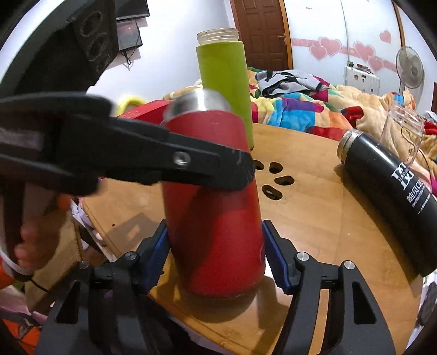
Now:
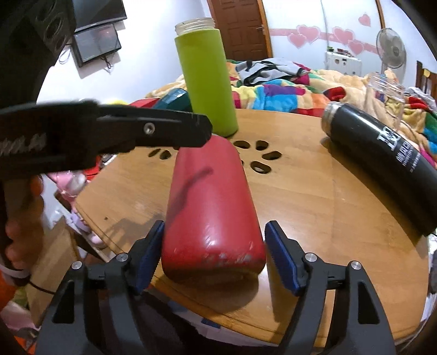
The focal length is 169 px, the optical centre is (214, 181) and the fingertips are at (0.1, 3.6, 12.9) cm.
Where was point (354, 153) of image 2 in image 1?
[366, 186]
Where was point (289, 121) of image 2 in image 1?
[305, 143]
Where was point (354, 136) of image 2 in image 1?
[368, 169]
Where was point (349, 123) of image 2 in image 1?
[366, 155]
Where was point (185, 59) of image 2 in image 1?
[205, 70]
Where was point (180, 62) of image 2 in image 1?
[200, 71]
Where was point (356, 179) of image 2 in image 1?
[365, 212]
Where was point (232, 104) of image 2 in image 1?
[249, 121]
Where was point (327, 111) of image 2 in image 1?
[344, 138]
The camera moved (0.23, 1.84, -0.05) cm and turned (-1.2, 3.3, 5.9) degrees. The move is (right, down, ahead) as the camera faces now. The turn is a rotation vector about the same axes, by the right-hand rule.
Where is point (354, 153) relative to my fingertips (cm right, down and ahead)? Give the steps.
Match in image 1: (366, 186)
Lens distortion: too large to triangulate
Estimated depth ≈ 14.9 cm
Right of the camera ≈ 16.8 cm
Down from the camera ≈ -3.3 cm
Offset = (right, down, depth) - fingertips = (16.8, -3.3, 14.9) - (0.1, 3.6, 12.9) = (16.7, -6.9, 2.0) cm
If I closed now, would that point be between the fingertips? no
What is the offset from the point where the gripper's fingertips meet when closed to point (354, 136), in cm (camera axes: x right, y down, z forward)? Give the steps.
Match in image 1: (368, 169)
Lens distortion: too large to triangulate
Estimated depth ≈ 14.1 cm
Right of the camera ≈ 16.2 cm
Down from the camera ≈ -5.2 cm
Offset = (right, down, depth) - fingertips = (16.2, -5.2, 14.1) - (0.1, 3.6, 12.9) = (16.1, -8.8, 1.2) cm
If I closed now, would that point be between the fingertips? no
